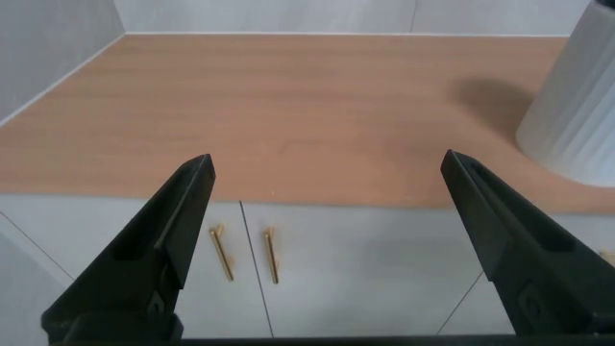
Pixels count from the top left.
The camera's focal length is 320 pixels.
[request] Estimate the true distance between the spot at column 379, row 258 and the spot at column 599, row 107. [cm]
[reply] About 35.9 centimetres.
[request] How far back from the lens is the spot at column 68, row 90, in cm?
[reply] About 63.2 centimetres.
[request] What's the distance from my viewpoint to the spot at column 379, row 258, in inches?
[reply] About 21.2 inches.
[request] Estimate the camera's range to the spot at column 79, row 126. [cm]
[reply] About 53.6 centimetres.
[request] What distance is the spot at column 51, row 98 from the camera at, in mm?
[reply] About 609 millimetres.
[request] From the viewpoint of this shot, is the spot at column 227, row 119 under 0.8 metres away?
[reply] Yes.
